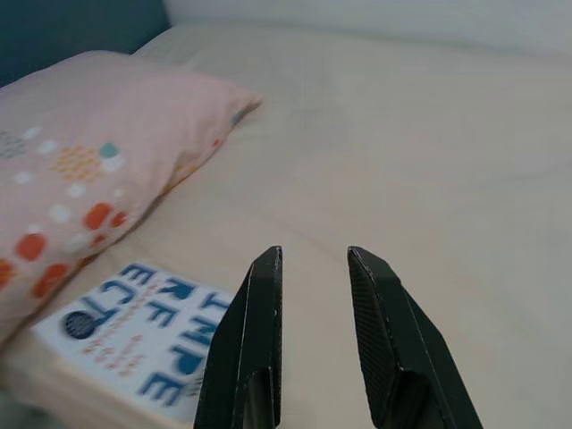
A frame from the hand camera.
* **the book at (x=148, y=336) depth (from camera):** 39.4 cm
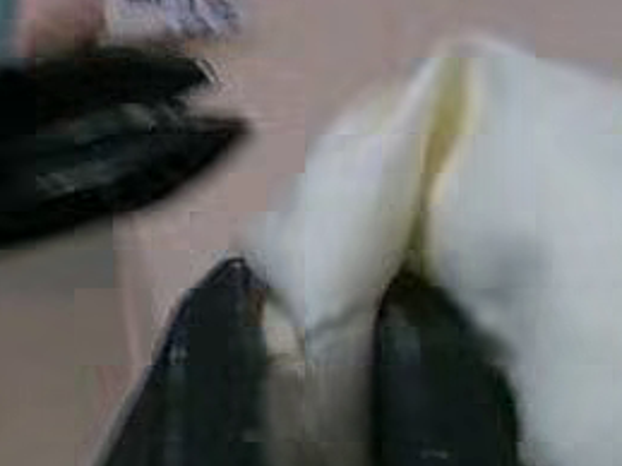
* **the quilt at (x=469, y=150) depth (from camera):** 9.3 cm
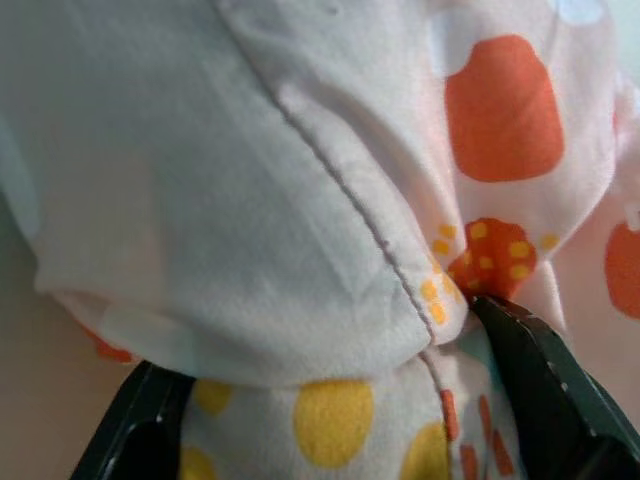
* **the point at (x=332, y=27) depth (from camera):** 6.0 cm
